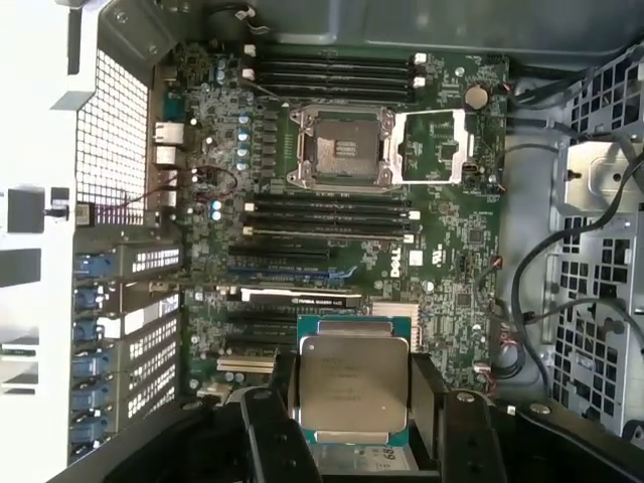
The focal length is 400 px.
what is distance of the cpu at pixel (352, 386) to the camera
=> 156 mm
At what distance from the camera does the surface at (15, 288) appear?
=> 380 mm
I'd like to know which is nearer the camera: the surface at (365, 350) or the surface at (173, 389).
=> The surface at (365, 350)
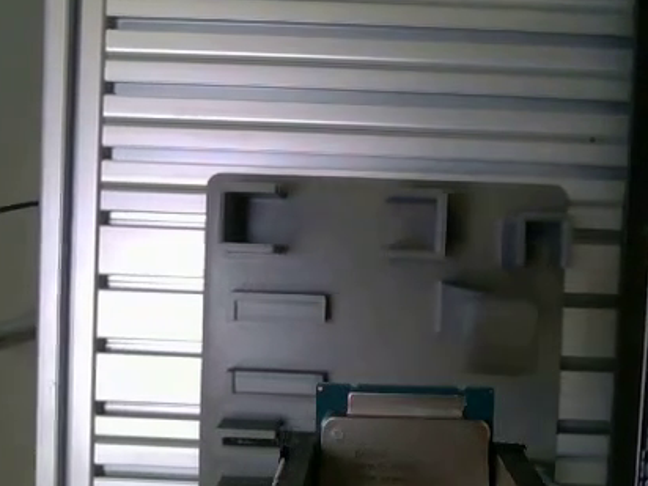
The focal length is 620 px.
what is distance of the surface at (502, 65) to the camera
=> 379 mm
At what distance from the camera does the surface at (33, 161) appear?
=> 1250 mm
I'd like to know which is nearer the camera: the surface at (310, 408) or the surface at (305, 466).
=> The surface at (305, 466)
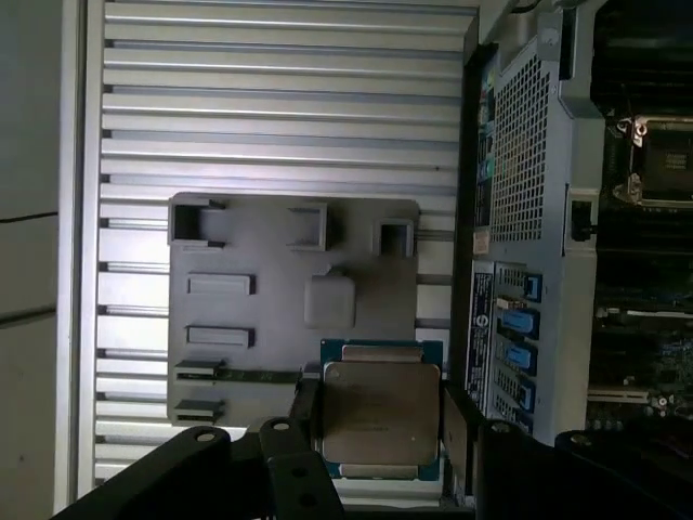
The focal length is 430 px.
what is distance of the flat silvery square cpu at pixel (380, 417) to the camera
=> 156 mm
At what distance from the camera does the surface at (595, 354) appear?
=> 361 mm
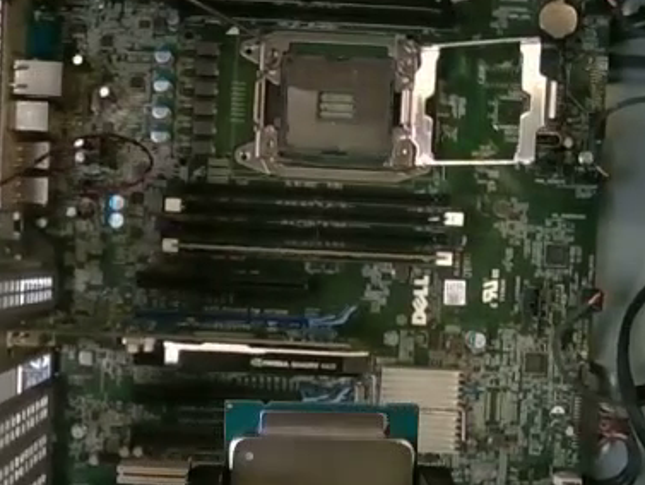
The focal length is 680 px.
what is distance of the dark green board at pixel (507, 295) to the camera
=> 369 mm
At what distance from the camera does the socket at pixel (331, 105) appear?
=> 361 mm
